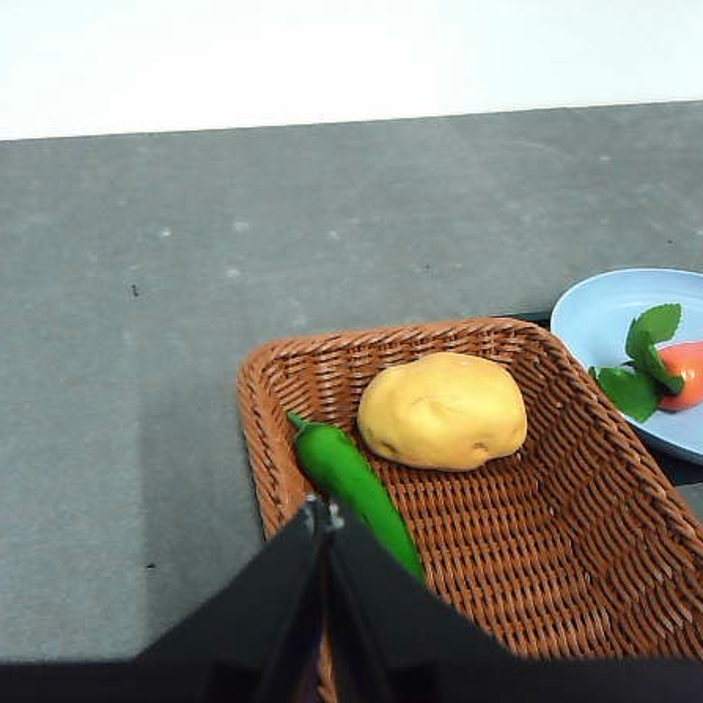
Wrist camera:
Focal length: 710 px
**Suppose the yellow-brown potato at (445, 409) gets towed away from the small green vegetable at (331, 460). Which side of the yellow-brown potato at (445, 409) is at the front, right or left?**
right

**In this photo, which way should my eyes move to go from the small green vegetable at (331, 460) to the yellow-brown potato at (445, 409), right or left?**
right

